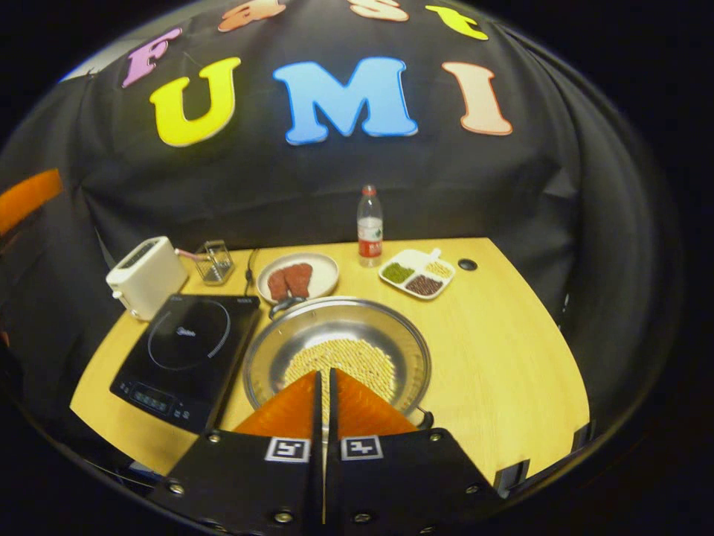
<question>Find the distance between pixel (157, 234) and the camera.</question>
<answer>Pixel (157, 234) has a depth from the camera of 62 centimetres.</answer>
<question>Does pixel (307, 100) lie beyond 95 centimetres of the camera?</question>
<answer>no</answer>
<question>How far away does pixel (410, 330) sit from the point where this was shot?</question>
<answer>Seen from the camera, pixel (410, 330) lies at a depth of 37 centimetres.</answer>
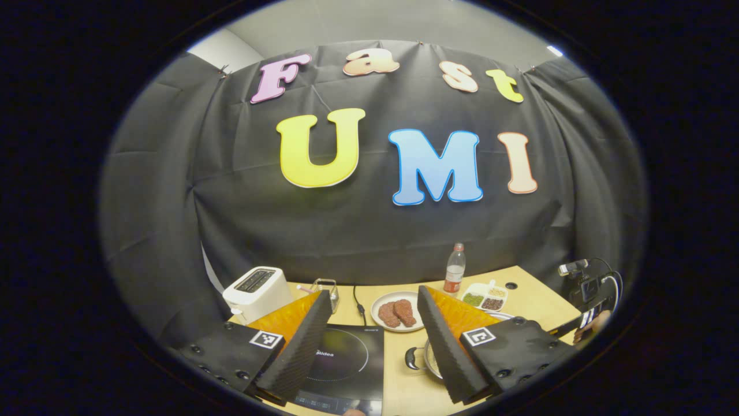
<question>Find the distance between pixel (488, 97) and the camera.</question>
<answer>Pixel (488, 97) has a depth from the camera of 55 centimetres.</answer>
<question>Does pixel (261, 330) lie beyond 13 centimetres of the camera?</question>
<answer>no</answer>
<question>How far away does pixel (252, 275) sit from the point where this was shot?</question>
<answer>Seen from the camera, pixel (252, 275) lies at a depth of 51 centimetres.</answer>
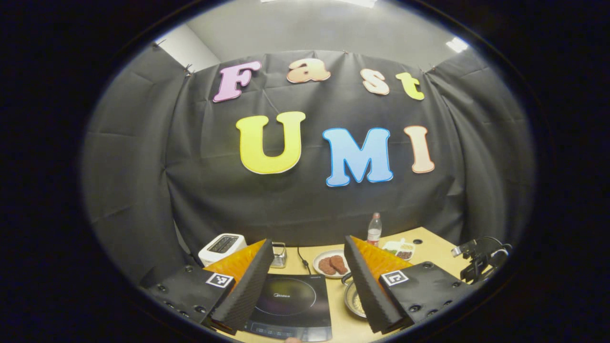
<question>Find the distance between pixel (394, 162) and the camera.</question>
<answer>Pixel (394, 162) has a depth from the camera of 72 centimetres.</answer>
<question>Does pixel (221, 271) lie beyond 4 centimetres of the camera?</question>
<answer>yes</answer>
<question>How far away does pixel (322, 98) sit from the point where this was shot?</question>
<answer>Seen from the camera, pixel (322, 98) lies at a depth of 71 centimetres.</answer>
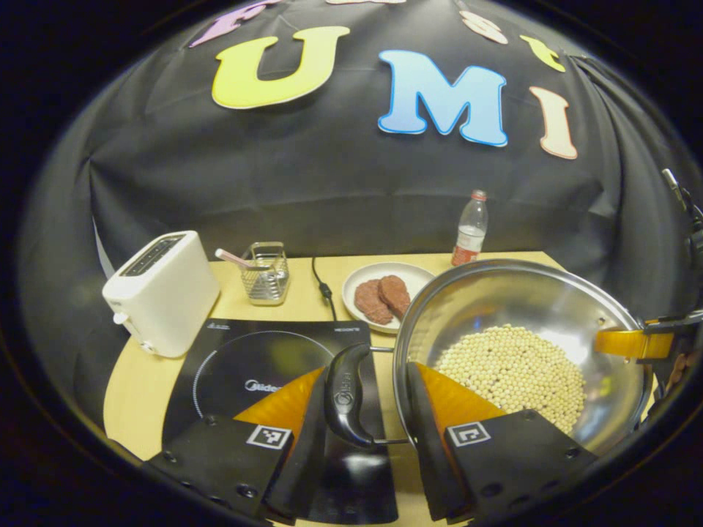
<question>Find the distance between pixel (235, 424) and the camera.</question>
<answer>Pixel (235, 424) has a depth from the camera of 6 centimetres.</answer>
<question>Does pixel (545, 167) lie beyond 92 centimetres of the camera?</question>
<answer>no</answer>
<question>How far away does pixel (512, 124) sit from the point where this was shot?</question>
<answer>Seen from the camera, pixel (512, 124) lies at a depth of 42 centimetres.</answer>
